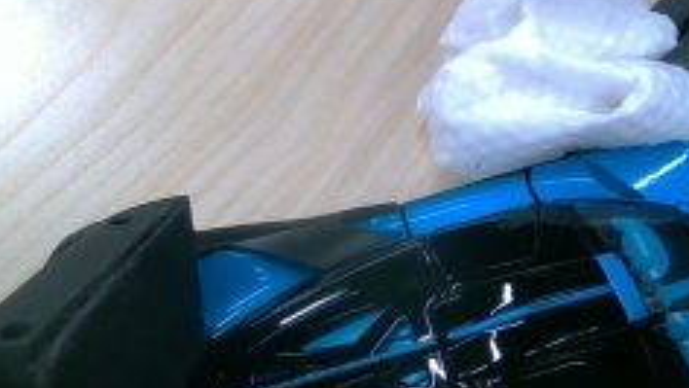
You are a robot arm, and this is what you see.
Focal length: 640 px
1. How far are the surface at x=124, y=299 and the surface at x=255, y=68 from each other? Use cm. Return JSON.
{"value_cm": 10.4}
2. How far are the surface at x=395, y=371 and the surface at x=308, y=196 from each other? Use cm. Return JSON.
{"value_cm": 6.2}
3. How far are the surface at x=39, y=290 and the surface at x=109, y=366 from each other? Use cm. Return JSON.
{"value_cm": 1.0}
